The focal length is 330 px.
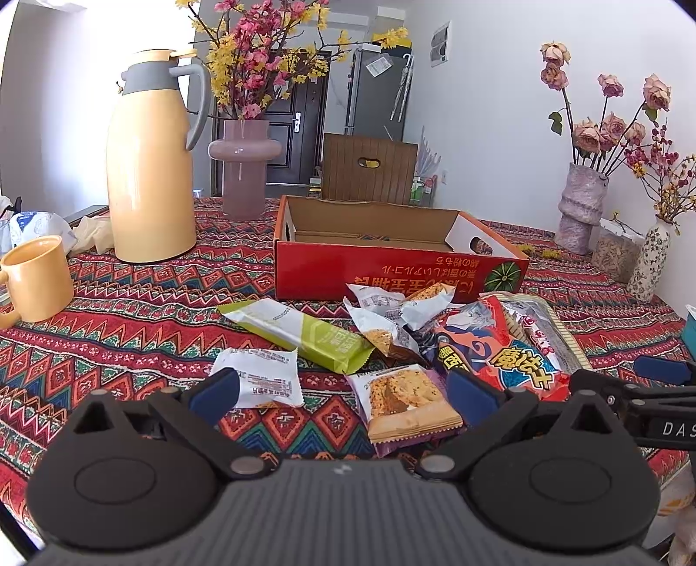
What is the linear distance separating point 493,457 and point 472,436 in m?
0.011

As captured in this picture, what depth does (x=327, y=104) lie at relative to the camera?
13.932 feet

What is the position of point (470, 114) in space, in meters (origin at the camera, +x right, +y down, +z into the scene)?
(0.727, -1.004, 1.565)

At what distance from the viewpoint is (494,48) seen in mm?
1200

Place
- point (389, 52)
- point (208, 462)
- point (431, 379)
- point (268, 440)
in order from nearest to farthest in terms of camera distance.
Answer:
1. point (208, 462)
2. point (268, 440)
3. point (431, 379)
4. point (389, 52)

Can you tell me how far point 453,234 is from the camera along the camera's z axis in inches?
22.34

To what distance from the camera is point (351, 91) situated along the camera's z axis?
273.4cm

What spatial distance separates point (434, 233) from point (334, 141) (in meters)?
0.870

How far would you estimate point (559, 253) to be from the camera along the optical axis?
63.6 cm

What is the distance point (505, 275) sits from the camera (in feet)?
1.253

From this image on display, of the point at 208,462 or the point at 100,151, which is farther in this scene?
the point at 100,151

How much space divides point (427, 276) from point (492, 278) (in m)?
0.091

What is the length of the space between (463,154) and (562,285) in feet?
4.876

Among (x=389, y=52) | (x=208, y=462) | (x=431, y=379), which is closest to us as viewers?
(x=208, y=462)

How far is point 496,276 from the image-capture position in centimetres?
38.0

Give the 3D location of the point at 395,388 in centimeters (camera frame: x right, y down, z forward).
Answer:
(3.4, 6.5, 20.8)

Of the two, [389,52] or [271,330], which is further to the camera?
[389,52]

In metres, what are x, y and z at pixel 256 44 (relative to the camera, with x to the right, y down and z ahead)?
(-0.140, -0.394, 0.399)

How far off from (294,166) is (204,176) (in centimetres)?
186.9

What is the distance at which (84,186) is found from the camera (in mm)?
2185

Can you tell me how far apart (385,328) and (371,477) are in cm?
20.5

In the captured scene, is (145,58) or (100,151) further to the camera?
(100,151)

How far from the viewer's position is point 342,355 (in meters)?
0.256
